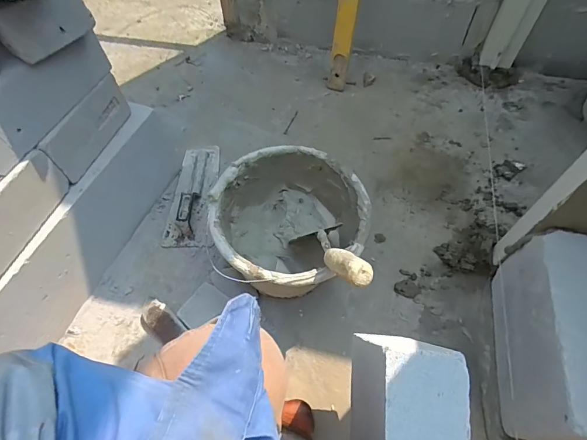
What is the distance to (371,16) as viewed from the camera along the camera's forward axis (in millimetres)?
1004

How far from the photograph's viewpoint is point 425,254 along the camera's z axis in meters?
0.78

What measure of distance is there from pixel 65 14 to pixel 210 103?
52.8 centimetres

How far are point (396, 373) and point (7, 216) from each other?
0.59 metres

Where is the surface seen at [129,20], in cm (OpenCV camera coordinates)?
(-57.6, -70.1, 125.9)

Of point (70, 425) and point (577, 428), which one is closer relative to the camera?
point (70, 425)

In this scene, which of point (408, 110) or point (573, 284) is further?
point (408, 110)

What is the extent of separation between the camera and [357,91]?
3.440 ft

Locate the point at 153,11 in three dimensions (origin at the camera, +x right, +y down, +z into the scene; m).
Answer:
(-0.501, -0.747, 1.283)

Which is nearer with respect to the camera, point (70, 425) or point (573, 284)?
point (70, 425)

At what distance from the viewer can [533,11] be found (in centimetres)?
88.0

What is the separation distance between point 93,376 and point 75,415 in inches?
1.20

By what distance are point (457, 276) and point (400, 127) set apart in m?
0.43

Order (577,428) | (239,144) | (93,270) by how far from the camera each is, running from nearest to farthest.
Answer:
(577,428), (93,270), (239,144)

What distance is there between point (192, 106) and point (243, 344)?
3.025 ft

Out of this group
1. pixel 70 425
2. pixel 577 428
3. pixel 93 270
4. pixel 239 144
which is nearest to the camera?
pixel 70 425

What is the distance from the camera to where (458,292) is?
2.421ft

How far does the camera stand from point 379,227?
82.6 centimetres

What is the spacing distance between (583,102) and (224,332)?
1208mm

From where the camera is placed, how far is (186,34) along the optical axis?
3.973 feet

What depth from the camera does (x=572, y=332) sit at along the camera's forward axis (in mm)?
497

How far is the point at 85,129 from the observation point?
2.086ft

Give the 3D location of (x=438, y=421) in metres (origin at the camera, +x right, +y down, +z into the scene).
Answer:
(0.125, 0.174, 0.310)
